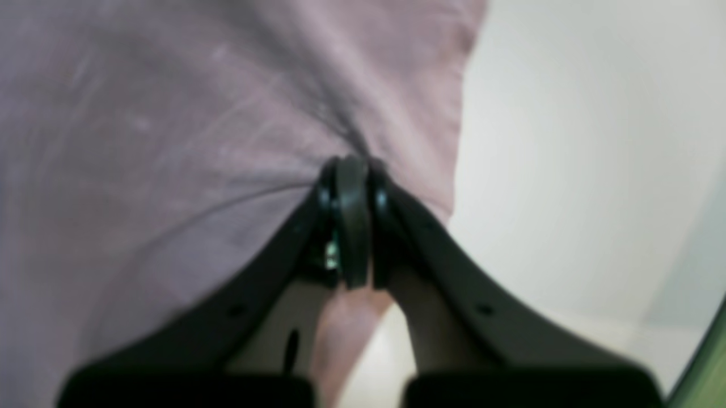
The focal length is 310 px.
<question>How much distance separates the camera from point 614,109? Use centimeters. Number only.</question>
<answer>17.4</answer>
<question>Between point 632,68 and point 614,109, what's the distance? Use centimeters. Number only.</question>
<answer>2.6</answer>
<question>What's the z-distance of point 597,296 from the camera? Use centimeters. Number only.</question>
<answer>19.0</answer>
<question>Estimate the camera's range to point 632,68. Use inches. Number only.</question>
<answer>6.9</answer>
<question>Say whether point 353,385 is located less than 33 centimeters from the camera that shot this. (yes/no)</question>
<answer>yes</answer>
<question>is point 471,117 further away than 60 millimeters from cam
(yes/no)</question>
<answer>yes</answer>
